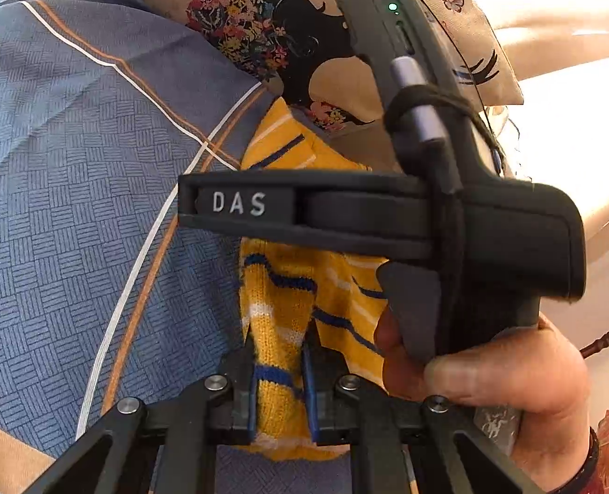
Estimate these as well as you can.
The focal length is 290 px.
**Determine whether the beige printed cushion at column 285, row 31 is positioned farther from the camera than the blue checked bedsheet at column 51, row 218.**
yes

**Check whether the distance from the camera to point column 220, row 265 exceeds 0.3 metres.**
no

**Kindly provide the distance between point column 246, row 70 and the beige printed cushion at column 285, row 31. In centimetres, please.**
6.4 centimetres

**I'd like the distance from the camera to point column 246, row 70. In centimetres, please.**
23.9 centimetres

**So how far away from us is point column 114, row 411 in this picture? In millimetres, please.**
56 millimetres

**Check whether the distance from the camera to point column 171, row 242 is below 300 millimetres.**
yes

